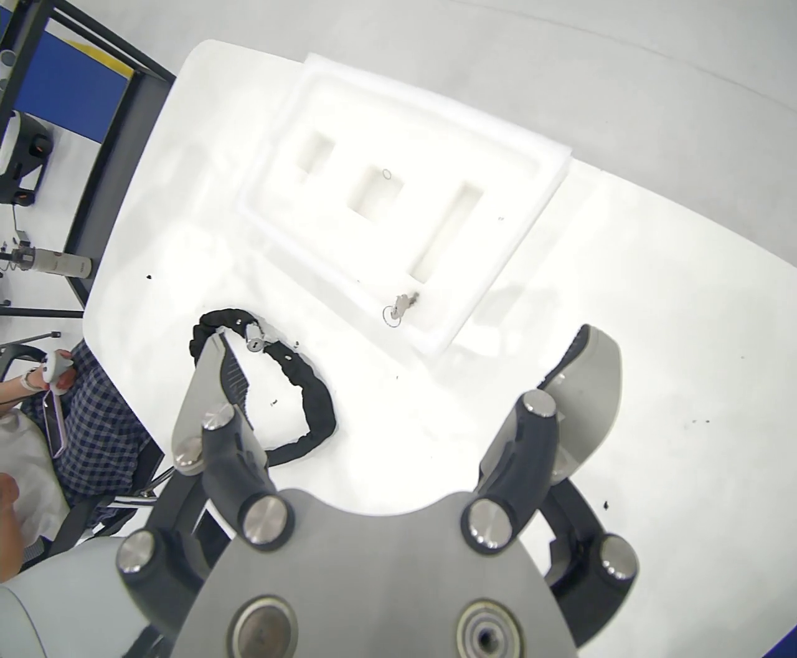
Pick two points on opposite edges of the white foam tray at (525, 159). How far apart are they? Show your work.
Real span ≈ 21.1 cm
Edge pixels: (326, 282), (448, 99)
Span in pixels = √((448 - 326)² + (282 - 99)²) = 220 px
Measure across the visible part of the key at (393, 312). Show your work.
Real span ≈ 3.3 cm
Edge pixels: (386, 323), (407, 295)
Span in pixels = √((407 - 386)² + (323 - 295)²) = 35 px
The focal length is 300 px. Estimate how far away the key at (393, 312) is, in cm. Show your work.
Distance from the camera = focal length · real span / span in pixels = 300 · 3.3 / 35 = 28.3 cm
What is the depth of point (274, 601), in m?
0.048
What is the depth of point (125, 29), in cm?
154.7
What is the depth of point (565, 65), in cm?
77.1
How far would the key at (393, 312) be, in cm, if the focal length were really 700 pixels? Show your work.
Distance from the camera = focal length · real span / span in pixels = 700 · 3.3 / 35 = 66.0 cm
